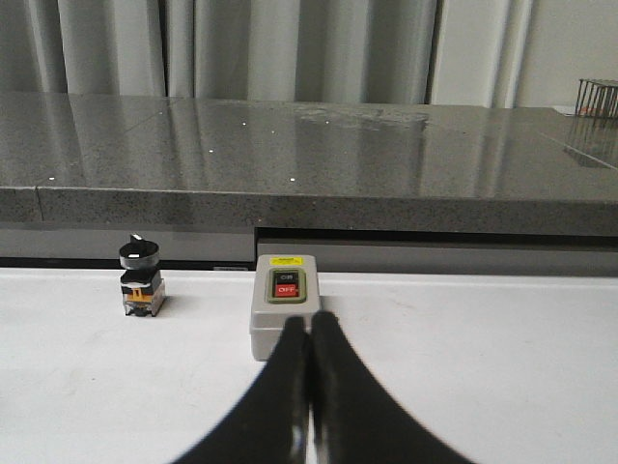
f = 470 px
Which is further off, the spot at pixel 567,213 or the red button at 286,290?
Answer:
That's the spot at pixel 567,213.
Which one's nearer, the spot at pixel 519,444 or the black knob switch at 141,276?
Answer:
It's the spot at pixel 519,444.
Could you estimate how far the spot at pixel 336,192 is from the camera? Round it.
Answer:
Its depth is about 51 cm.
What is the depth value of the spot at pixel 95,371? Round it.
Answer:
Its depth is about 38 cm.
Do you think the spot at pixel 353,273 or the spot at pixel 179,430 is closer to the camera?
Answer:
I'd say the spot at pixel 179,430.
How far from the camera would you say the spot at pixel 66,261 is? Round it.
Answer:
54 cm from the camera.
How far is the black knob switch at 141,276 to the red button at 286,290? Round it.
Answer:
It's about 14 cm.
